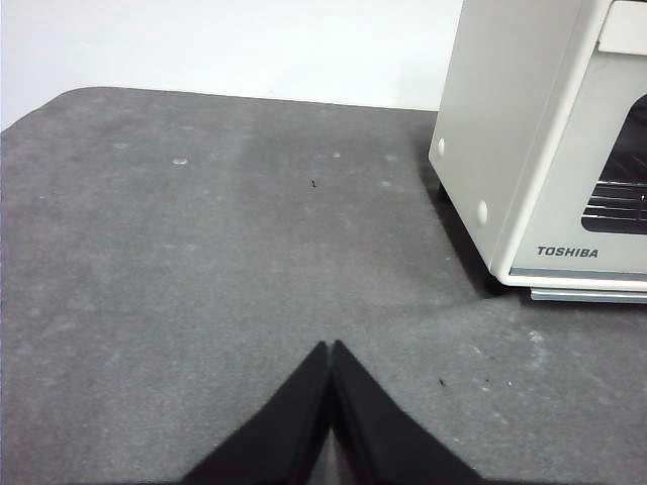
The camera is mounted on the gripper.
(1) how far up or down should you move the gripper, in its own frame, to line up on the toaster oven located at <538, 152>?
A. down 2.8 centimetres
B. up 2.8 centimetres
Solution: B.
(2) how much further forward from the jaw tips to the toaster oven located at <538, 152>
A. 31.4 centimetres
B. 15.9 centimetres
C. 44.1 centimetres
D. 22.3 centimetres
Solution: B.
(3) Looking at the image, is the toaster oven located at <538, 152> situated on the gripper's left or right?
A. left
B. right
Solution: B.
